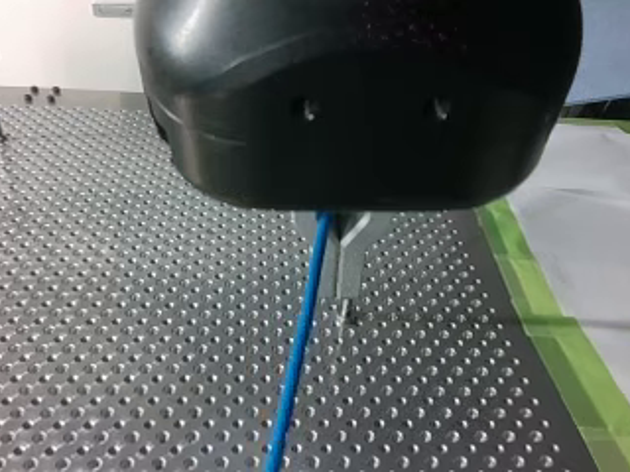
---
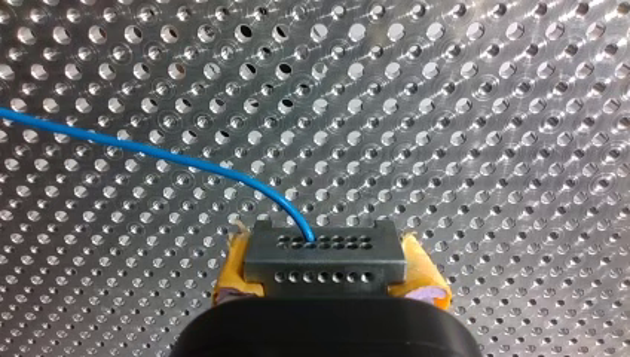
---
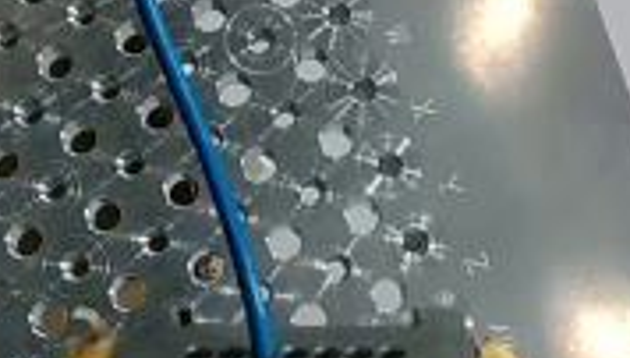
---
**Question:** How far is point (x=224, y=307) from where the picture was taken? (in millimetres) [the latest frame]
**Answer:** Approximately 254 mm

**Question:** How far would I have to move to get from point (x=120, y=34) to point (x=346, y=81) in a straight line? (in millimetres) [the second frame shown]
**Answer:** Approximately 125 mm

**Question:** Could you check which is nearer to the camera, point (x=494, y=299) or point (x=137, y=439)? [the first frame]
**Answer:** Point (x=137, y=439)

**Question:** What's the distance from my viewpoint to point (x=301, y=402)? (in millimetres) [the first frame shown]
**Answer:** Approximately 431 mm

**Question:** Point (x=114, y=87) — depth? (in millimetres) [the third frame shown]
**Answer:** Approximately 265 mm

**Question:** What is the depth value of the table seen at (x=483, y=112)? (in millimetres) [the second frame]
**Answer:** Approximately 254 mm

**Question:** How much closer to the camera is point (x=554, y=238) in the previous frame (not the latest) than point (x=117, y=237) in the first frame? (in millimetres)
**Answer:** 275 mm

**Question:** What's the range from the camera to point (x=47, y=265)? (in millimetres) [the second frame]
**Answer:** Approximately 336 mm

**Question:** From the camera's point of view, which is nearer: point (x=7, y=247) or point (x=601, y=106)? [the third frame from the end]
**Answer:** Point (x=7, y=247)

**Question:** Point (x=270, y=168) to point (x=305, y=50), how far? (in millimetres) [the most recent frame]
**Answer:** Approximately 30 mm

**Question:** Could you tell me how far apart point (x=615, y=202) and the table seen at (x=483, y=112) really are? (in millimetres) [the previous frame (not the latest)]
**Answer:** Approximately 109 mm

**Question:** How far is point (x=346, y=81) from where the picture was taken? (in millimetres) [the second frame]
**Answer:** Approximately 249 mm

